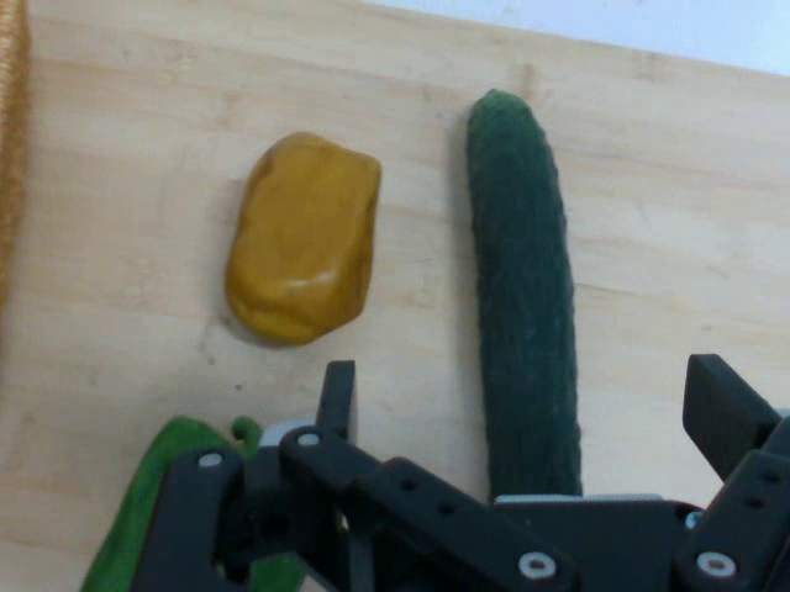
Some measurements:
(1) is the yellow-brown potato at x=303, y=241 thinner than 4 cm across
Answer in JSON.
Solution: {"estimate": false}
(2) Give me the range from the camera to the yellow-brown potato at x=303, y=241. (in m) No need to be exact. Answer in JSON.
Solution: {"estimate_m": 0.28}
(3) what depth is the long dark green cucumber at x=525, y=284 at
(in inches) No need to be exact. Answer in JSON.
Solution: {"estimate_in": 12}
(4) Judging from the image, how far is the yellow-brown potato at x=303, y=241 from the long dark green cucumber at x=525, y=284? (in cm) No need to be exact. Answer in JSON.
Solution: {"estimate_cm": 9}
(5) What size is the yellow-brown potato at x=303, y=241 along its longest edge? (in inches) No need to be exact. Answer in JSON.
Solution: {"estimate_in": 3}
